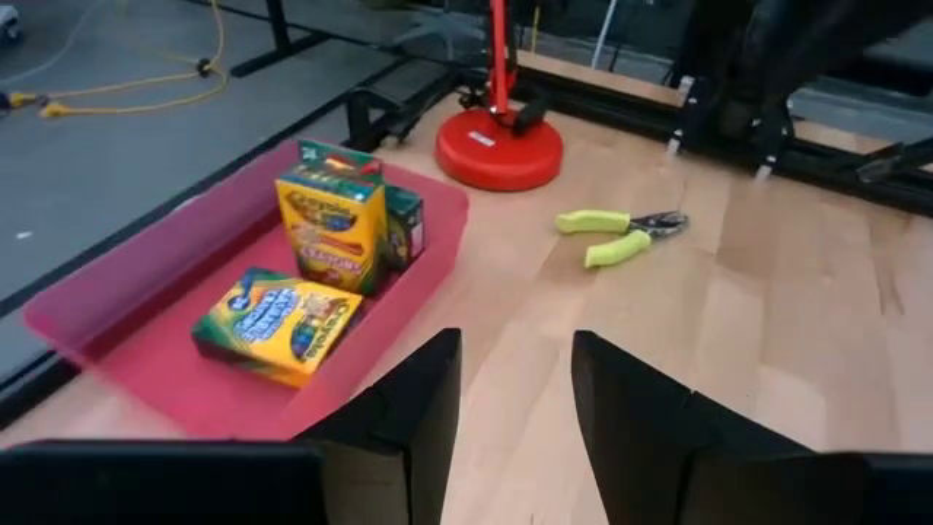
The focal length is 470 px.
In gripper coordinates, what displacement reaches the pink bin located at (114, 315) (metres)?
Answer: 0.267 m left, 0.092 m down, 0.206 m forward
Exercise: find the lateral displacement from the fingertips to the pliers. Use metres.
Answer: 0.161 m right
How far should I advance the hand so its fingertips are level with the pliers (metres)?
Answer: 0.352 m
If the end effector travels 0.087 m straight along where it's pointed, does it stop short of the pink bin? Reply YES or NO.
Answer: YES
